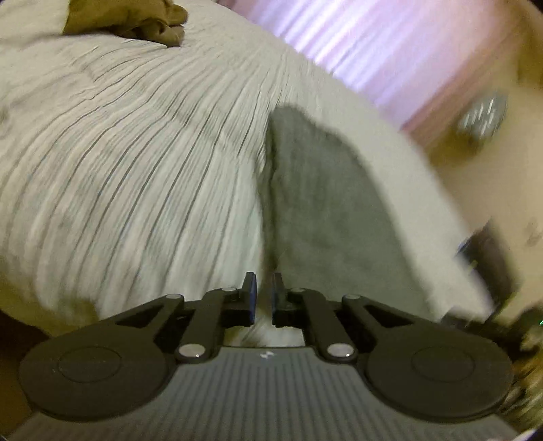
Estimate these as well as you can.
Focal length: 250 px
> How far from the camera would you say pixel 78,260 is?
121 millimeters from the camera.
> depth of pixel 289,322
Depth: 95 millimeters.
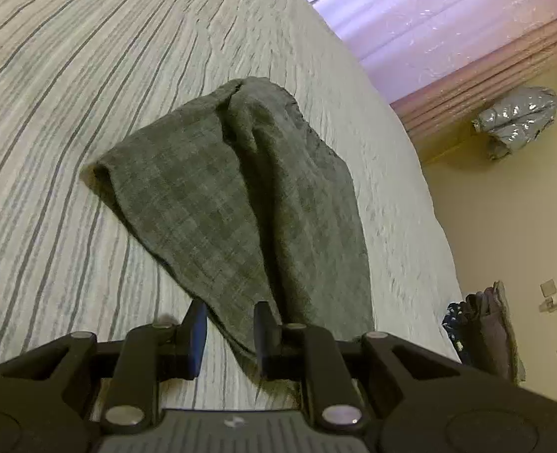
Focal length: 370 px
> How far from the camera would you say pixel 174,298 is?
175 millimeters from the camera.
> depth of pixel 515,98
Depth: 1918 millimeters.
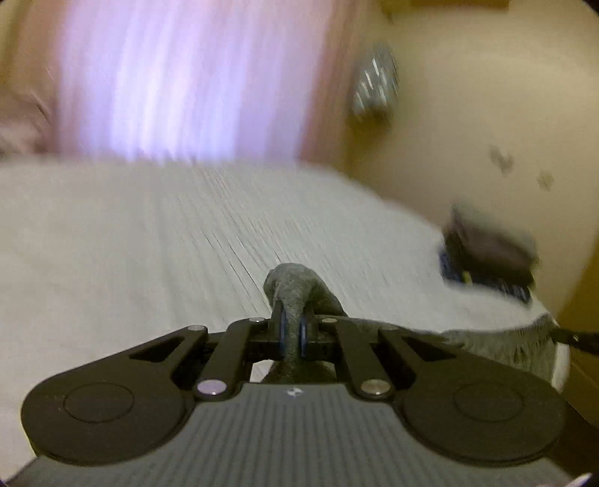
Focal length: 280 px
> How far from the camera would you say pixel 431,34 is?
1593 millimeters from the camera.
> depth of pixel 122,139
Depth: 1404 millimeters.
